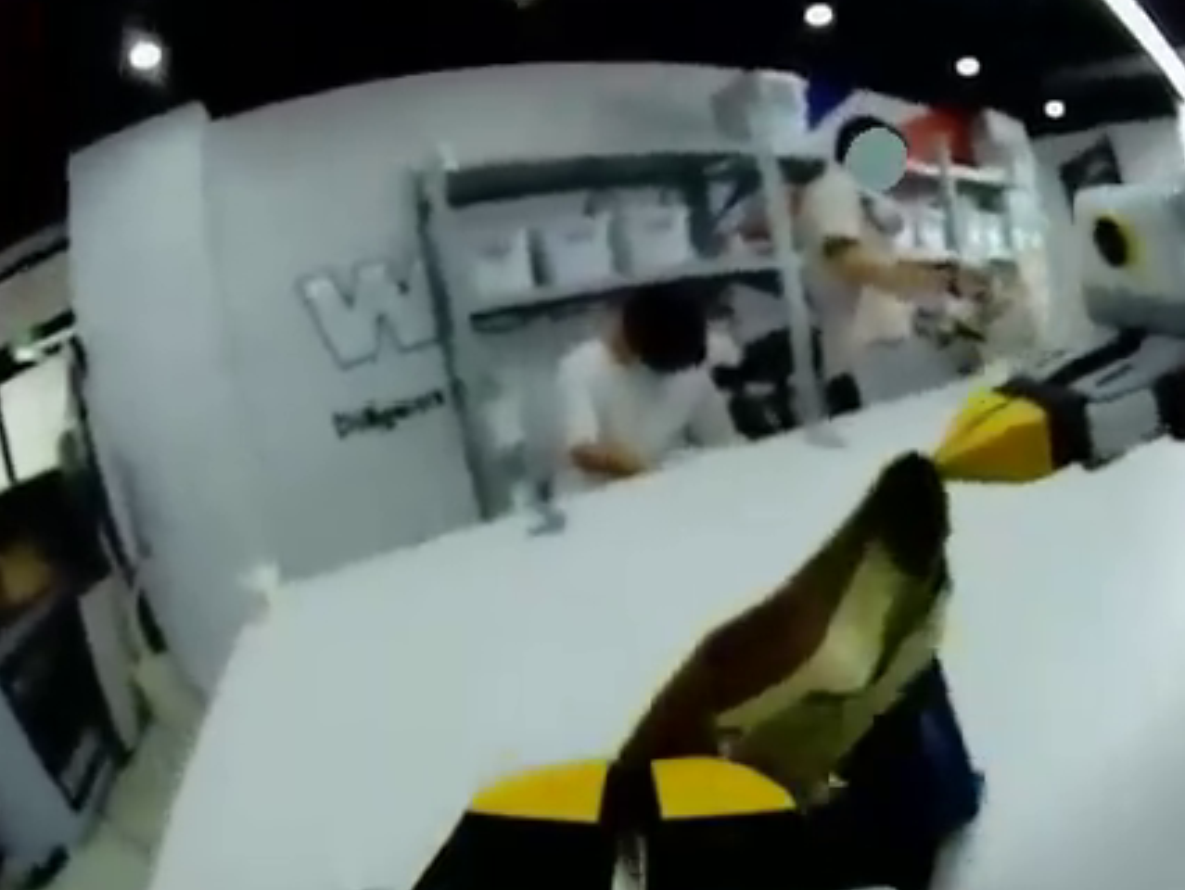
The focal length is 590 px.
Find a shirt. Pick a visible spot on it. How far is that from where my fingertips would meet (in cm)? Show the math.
Where the fingertips would meet: pixel (607, 722), depth: about 12.4 cm
Shirt: pixel (616, 401), depth: about 150.1 cm
Forward = object depth - fingertip depth = 150.1 - 12.4 = 137.7 cm
Right of the fingertips: about -0.4 cm
Down from the fingertips: about -28.5 cm
Total distance = sqrt(forward^2 + right^2 + down^2) = sqrt(137.7^2 + (-0.4)^2 + (-28.5)^2) = 140.6 cm
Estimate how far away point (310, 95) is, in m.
2.08
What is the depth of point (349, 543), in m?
2.54
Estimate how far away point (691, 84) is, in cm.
287.1
